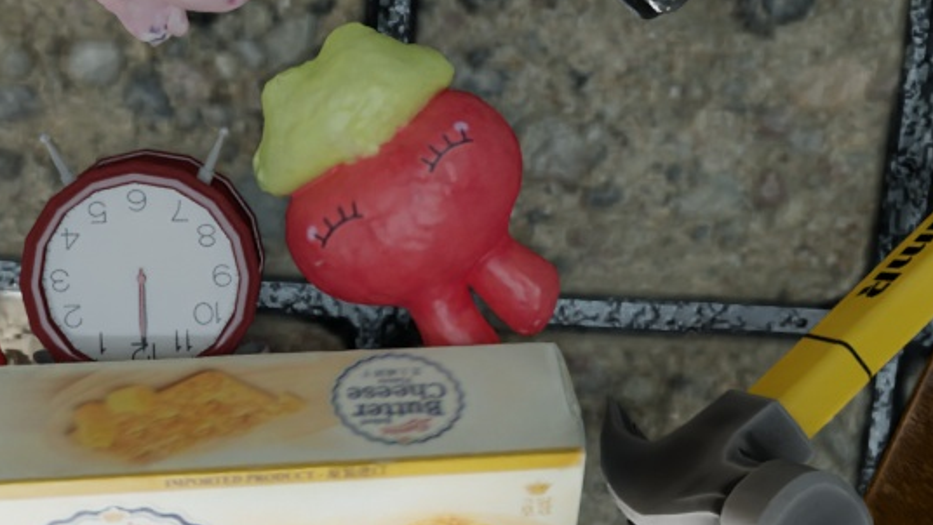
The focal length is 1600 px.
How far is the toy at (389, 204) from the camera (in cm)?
57.0
